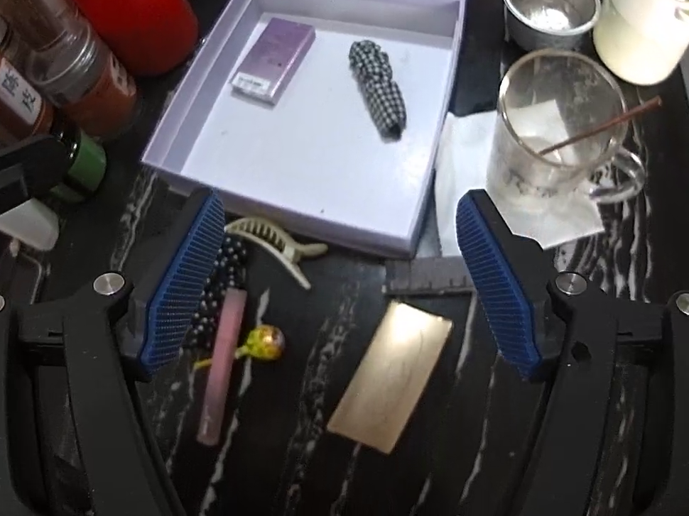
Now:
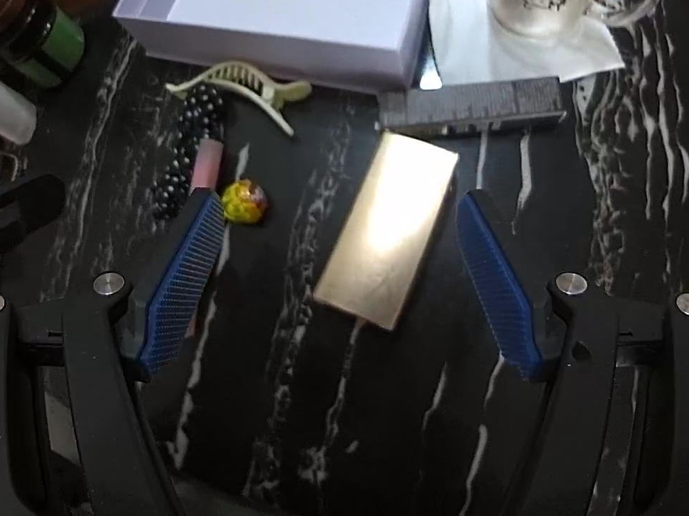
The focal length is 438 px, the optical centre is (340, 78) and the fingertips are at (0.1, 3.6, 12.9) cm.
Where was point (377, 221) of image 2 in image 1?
[382, 366]
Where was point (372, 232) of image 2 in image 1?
[378, 374]
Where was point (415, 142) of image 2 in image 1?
[417, 310]
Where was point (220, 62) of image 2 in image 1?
[244, 215]
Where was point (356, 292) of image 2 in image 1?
[363, 425]
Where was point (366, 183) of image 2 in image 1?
[375, 338]
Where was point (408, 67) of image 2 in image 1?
[413, 240]
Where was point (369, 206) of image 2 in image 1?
[375, 355]
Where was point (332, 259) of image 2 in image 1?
[342, 399]
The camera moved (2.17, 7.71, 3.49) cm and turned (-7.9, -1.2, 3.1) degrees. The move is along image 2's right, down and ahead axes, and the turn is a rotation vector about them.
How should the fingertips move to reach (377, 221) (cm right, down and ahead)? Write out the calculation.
In image 1: (382, 366)
Lens distortion: too large to triangulate
Depth by eye ≈ 21.5 cm
Right of the camera ≈ 1.9 cm
Down from the camera ≈ 7.3 cm
From the fingertips = (right, down, depth) - fingertips = (1.9, 7.3, 21.5) - (0.1, 3.6, 12.9) = (1.8, 3.7, 8.6) cm
Between the fingers? no
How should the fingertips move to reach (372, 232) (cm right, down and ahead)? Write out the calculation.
In image 1: (378, 374)
Lens distortion: too large to triangulate
Depth by eye ≈ 21.3 cm
Right of the camera ≈ 1.6 cm
Down from the camera ≈ 7.9 cm
From the fingertips = (right, down, depth) - fingertips = (1.6, 7.9, 21.3) - (0.1, 3.6, 12.9) = (1.5, 4.3, 8.4) cm
Between the fingers? no
